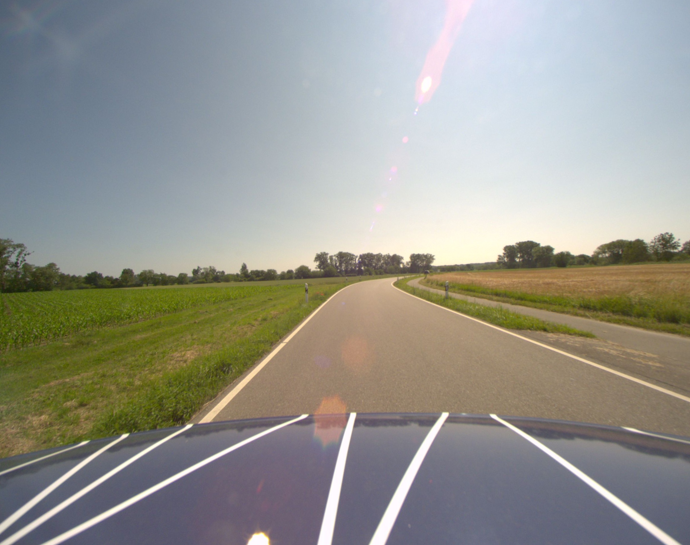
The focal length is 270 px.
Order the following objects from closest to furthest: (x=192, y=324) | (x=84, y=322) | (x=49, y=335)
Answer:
(x=49, y=335) < (x=192, y=324) < (x=84, y=322)

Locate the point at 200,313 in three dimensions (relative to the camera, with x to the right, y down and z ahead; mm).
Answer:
(-9210, 2585, 17736)

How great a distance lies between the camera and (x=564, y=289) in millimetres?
16342

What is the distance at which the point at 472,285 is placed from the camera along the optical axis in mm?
23213

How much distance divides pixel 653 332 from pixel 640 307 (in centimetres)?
237

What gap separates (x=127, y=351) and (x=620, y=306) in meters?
16.8

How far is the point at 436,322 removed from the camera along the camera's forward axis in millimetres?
8834

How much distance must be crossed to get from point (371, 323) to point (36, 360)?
10.5m

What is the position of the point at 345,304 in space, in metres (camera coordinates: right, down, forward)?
(0.05, 1.73, 14.83)

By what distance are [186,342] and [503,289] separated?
1952cm

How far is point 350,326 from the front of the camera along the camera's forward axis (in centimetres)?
873

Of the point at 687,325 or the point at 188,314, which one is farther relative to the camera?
the point at 188,314

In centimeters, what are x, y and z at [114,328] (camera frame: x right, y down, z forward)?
(-1158, 280, 1411)

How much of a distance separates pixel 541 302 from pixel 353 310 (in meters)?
8.99

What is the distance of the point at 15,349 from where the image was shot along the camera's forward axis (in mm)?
9449

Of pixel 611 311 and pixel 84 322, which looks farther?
pixel 84 322

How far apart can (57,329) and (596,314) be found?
22039mm

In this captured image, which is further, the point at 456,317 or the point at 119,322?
the point at 119,322

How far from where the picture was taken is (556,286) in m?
18.1

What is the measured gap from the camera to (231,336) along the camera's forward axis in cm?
1108

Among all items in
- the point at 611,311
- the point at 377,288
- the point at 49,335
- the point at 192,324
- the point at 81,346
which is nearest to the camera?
the point at 611,311

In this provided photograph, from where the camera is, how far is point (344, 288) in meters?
27.9

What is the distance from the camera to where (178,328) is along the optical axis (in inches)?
527
